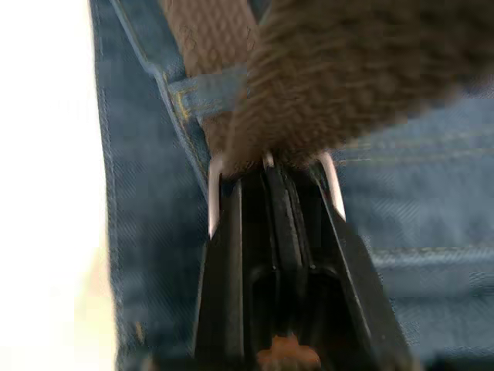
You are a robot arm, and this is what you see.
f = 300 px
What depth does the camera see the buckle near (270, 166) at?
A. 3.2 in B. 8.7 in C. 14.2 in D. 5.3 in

A. 3.2 in

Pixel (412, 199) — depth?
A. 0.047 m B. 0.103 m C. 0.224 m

B. 0.103 m

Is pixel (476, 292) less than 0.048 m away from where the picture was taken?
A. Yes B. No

B. No

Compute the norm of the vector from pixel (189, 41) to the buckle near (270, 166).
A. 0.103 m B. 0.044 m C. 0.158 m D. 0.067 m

D. 0.067 m

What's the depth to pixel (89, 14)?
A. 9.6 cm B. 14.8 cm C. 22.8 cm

B. 14.8 cm

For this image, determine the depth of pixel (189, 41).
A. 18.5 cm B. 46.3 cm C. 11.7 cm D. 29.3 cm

C. 11.7 cm

